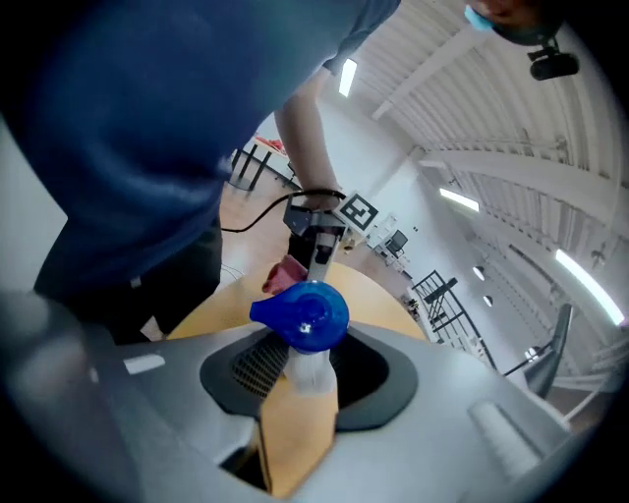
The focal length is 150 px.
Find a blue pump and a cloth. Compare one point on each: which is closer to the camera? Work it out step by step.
Blue pump: at (302, 315), depth ~ 7.5 cm
Cloth: at (286, 273), depth ~ 23.0 cm
Compare the depths: 7.5 < 23.0
Closer to the camera: blue pump
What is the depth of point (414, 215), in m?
3.775
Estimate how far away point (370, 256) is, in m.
3.563
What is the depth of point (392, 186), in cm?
339.4
